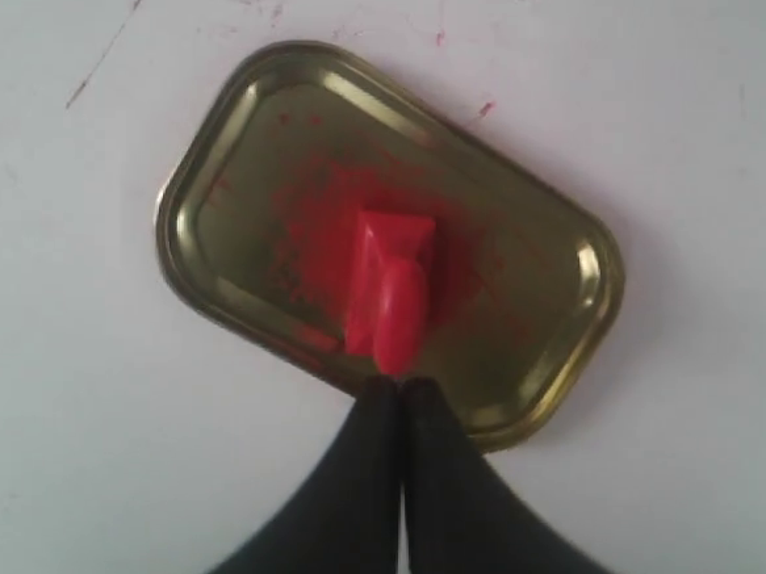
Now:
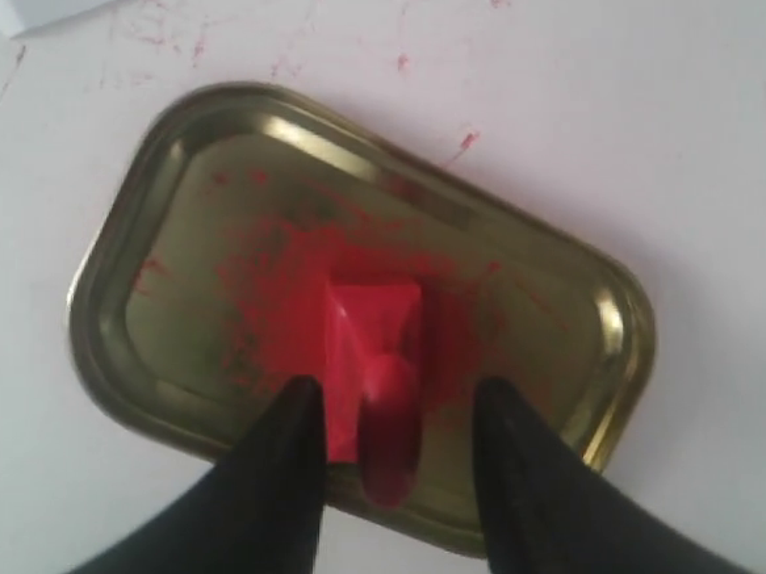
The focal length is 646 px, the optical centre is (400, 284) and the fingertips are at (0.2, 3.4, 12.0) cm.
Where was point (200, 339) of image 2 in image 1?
[254, 247]
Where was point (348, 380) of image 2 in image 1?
[371, 283]
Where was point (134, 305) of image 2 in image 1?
[205, 214]
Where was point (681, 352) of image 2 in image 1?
[645, 303]
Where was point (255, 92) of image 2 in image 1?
[319, 50]
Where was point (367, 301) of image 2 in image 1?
[391, 226]
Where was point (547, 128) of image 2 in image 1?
[554, 104]
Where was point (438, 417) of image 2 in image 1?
[437, 335]
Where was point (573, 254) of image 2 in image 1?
[564, 210]
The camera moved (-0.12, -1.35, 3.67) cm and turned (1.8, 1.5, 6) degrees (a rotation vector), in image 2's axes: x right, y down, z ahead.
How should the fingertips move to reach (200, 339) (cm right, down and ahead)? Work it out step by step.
Same point in image 1: (254, 247)
Lens distortion: small
With the camera's turn undone = (254, 247) rotated by (-1.8, -1.5, -6) degrees = (234, 284)
Shift in y = 284 - 339 = -55 px
Pixels from centre = 284 - 284 = 0 px
Depth = (focal length * move down - pixels from centre * move ahead) / shift = (646 * (-1.35) - 0 * 3.67) / (-55) = (-872.1 - 0) / (-55) = -872.1 / (-55) = 15.9 cm
Right of the camera = (x - centre x) * depth / focal length = (200 - 400) * 15.9 / 646 = -4.9 cm
Down from the camera = (y - centre y) * depth / focal length = (339 - 284) * 15.9 / 646 = 1.4 cm
From the fingertips = (right, down, depth) - fingertips = (-4.9, 1.4, 15.9) - (0.2, 3.4, 12.0) = (-5.1, -2.0, 3.9) cm
Between the fingers? no
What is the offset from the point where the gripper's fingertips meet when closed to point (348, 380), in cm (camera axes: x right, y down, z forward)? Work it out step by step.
Same point in image 1: (371, 283)
Lens distortion: small
With the camera's turn undone = (371, 283) rotated by (-1.8, -1.5, -6) degrees = (355, 307)
Shift in y = 307 - 380 = -73 px
Pixels from centre = 307 - 284 = 23 px
Depth = (focal length * move down - pixels from centre * move ahead) / shift = (646 * (-1.35) - 23 * 3.67) / (-73) = (-872.1 - 84.41) / (-73) = -956.51 / (-73) = 13.1 cm
Right of the camera = (x - centre x) * depth / focal length = (348 - 400) * 13.1 / 646 = -1.1 cm
Down from the camera = (y - centre y) * depth / focal length = (380 - 284) * 13.1 / 646 = 1.9 cm
From the fingertips = (right, down, depth) - fingertips = (-1.1, 1.9, 13.1) - (0.2, 3.4, 12.0) = (-1.3, -1.5, 1.1) cm
Between the fingers? no
